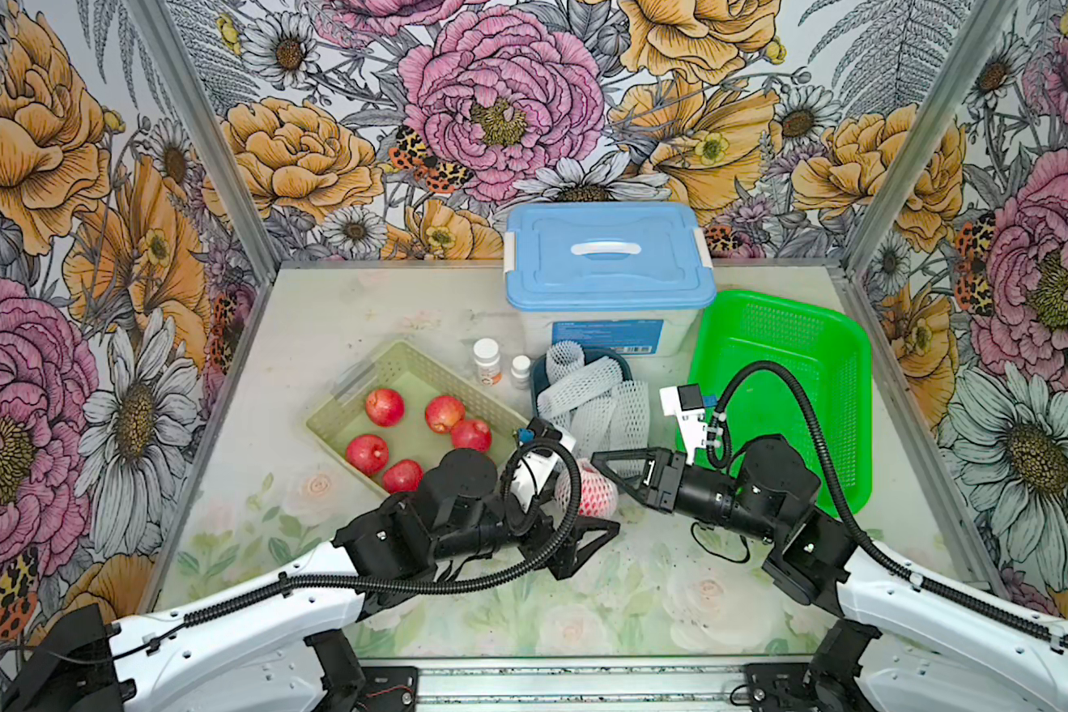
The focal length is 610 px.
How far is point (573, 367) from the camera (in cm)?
96.1
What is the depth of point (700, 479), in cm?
65.6
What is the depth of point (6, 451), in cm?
65.6
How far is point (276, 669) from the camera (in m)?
0.60
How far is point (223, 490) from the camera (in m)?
0.94
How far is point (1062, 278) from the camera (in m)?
0.79
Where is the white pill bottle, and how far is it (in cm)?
(486, 350), 101.7 cm
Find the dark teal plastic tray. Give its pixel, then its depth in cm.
(539, 375), 100.3 cm
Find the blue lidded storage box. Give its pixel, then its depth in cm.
(631, 278), 97.6 cm
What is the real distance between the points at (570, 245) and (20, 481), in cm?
77.3
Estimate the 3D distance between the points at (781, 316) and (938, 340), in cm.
25.2
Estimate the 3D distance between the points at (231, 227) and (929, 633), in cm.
118.1
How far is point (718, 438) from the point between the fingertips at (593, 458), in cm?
14.4
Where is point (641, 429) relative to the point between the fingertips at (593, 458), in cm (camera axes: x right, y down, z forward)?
8.6, -0.2, 17.7
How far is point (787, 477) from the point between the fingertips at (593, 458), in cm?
21.7
